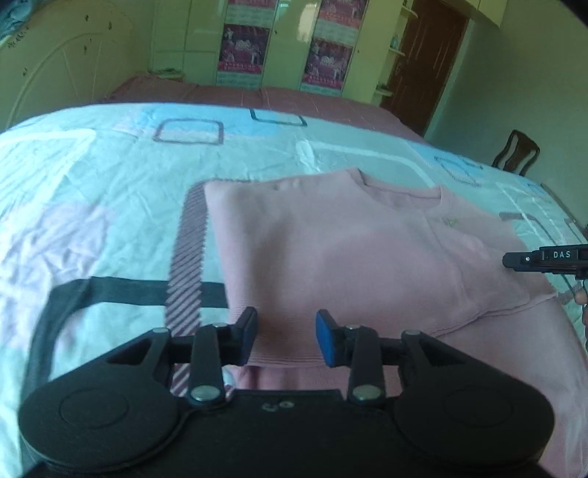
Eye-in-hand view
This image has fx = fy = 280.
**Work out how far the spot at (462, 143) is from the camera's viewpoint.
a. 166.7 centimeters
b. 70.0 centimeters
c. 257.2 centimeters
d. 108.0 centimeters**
c

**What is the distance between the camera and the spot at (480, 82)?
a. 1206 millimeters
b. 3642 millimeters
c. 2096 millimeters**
c

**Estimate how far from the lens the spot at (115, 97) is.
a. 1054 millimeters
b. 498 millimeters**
a

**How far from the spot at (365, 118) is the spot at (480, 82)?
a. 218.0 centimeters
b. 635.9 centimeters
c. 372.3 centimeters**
a

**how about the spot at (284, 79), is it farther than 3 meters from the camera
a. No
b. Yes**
a

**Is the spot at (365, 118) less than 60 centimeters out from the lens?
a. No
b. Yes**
a

